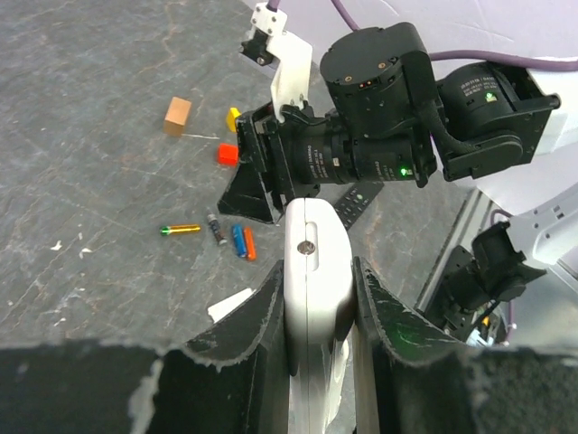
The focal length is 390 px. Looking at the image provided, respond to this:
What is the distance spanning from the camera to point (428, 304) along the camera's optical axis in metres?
0.546

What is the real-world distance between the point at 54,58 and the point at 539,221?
646 mm

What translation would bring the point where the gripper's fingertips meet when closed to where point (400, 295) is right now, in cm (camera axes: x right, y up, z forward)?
(14.6, -9.2, 39.2)

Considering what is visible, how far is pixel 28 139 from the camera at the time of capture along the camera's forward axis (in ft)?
1.495

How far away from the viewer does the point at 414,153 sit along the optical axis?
28.8 centimetres

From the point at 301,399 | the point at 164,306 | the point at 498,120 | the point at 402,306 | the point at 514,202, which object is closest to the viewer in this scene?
the point at 402,306

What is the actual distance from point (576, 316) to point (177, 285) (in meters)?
0.717

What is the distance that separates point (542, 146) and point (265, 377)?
0.972ft

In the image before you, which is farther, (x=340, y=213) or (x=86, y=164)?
(x=340, y=213)

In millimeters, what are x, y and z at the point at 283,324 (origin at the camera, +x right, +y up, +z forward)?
(-1, -28, 104)

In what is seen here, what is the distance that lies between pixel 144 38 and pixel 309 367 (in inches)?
25.70

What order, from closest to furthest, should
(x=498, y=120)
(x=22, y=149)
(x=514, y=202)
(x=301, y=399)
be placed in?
(x=301, y=399) < (x=498, y=120) < (x=22, y=149) < (x=514, y=202)

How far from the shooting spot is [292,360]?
11.2 cm

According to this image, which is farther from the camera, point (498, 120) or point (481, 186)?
point (481, 186)

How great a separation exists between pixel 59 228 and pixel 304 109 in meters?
0.275

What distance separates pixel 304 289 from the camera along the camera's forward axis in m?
0.106

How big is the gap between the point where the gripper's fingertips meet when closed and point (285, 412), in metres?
0.055

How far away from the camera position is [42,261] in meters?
0.390

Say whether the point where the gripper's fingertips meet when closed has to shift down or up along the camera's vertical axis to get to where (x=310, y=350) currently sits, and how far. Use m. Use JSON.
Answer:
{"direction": "down", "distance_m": 0.018}

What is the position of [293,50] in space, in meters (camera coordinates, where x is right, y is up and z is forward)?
(0.004, 0.131, 0.308)

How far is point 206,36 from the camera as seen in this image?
70.2 centimetres

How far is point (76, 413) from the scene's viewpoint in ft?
0.106

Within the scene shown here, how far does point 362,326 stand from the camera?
98 mm

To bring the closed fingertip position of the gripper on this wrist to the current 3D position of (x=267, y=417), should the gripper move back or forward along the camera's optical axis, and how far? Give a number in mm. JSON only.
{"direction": "back", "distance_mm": 71}

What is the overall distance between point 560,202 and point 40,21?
713mm

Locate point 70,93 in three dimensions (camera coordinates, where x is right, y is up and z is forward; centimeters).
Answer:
(-27.1, 15.4, 51.4)

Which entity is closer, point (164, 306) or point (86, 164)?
point (164, 306)
